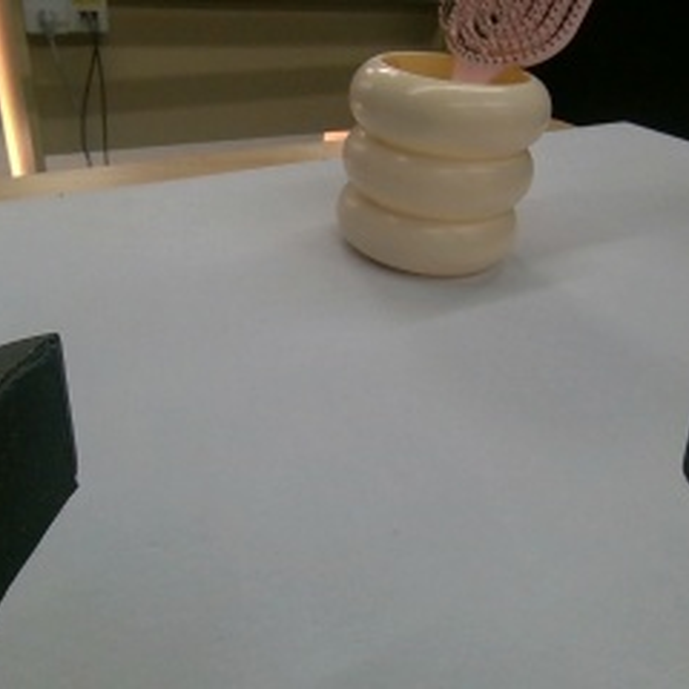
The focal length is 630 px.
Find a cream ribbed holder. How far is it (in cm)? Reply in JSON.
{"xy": [443, 162], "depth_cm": 30.2}
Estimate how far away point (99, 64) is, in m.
1.416
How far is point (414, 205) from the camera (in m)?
0.313
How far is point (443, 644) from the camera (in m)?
0.166
